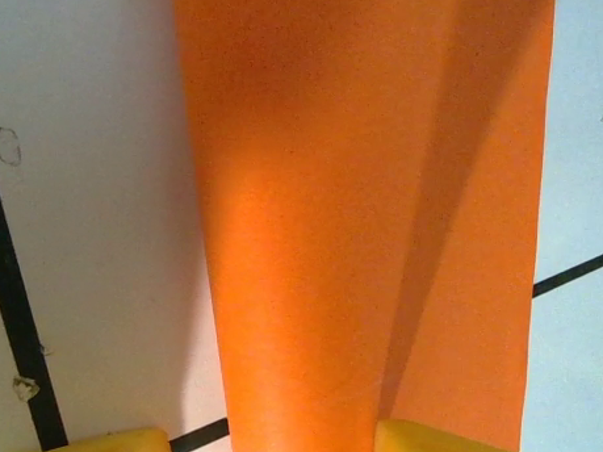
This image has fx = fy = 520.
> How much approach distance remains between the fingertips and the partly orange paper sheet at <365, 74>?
About 2.4 cm
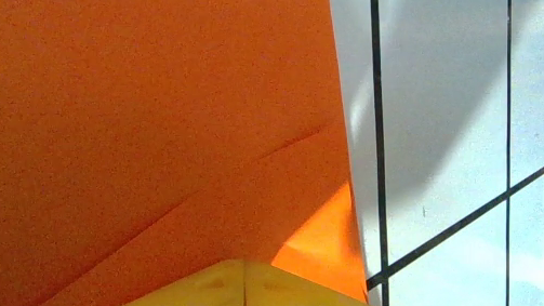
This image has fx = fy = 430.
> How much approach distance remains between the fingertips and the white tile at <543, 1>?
About 14.5 cm
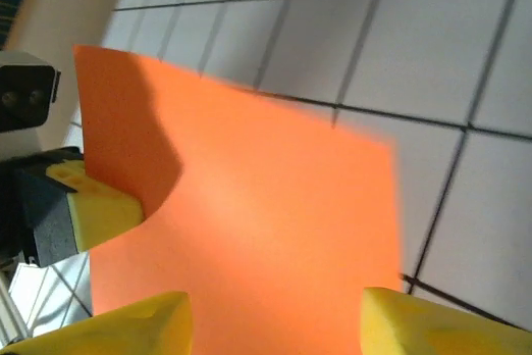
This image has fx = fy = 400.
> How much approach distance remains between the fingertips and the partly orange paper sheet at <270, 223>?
About 9.7 cm
